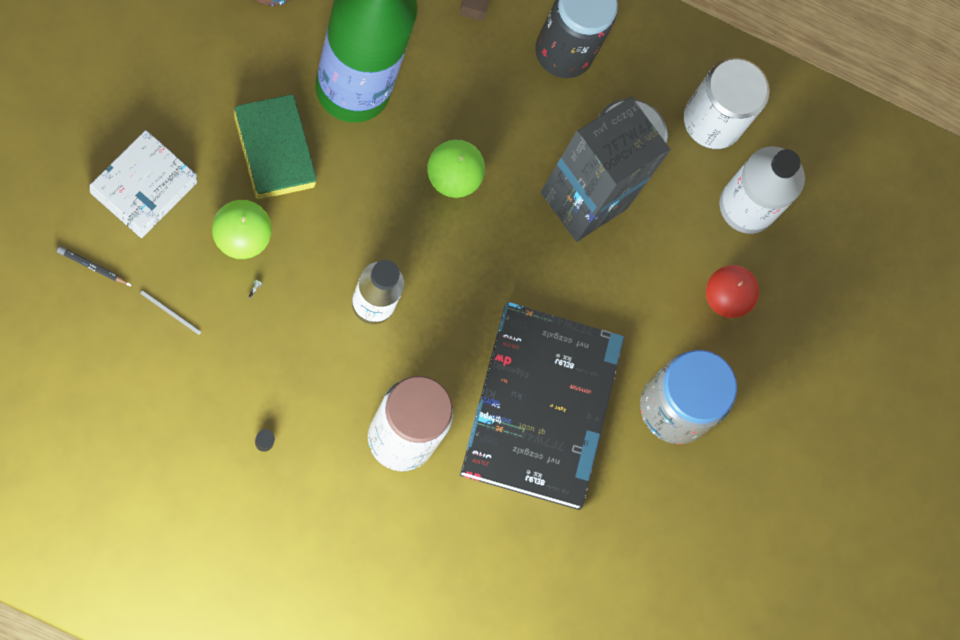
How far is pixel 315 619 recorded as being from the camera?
225.1 centimetres

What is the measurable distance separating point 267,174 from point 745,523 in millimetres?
665

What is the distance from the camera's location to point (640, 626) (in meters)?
2.306

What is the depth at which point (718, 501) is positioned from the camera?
7.735 feet

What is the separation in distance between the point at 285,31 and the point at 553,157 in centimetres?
34.3

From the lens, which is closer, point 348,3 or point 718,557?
point 348,3

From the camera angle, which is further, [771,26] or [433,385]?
[771,26]

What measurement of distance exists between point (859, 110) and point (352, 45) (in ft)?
2.192

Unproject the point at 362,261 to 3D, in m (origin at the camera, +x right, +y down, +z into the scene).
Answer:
(-0.133, -0.066, 2.364)

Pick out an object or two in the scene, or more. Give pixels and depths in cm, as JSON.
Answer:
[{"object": "pencil", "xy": [91, 265], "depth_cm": 230.5}]

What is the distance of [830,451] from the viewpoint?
7.856 ft

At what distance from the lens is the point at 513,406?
7.641 ft

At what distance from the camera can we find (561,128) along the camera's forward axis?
244.5 cm

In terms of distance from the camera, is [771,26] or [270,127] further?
[771,26]

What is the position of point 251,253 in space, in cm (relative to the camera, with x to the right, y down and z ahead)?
(-25.2, -7.3, 230.6)

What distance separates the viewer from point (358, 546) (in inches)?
89.72

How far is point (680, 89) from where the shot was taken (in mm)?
2482

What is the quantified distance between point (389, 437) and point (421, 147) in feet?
1.281
